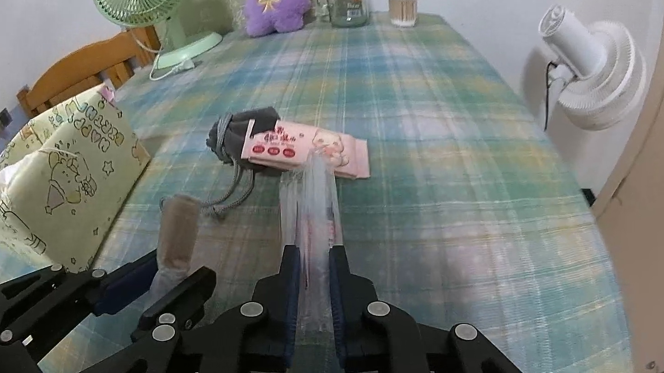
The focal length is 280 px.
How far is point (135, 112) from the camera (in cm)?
36.6
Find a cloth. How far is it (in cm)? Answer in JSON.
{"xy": [469, 223], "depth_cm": 15.9}
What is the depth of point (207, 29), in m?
0.61
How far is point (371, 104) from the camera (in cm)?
26.7
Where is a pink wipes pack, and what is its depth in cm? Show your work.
Pixel: (283, 148)
Edge pixels: (245, 138), (367, 159)
Apparent span = sqrt((367 - 245)^2 + (159 - 138)^2) = 124 px
Real span ≈ 9.2 cm
Depth = focal length * real span / apparent span = 280 * 9.2 / 124 = 20.8 cm
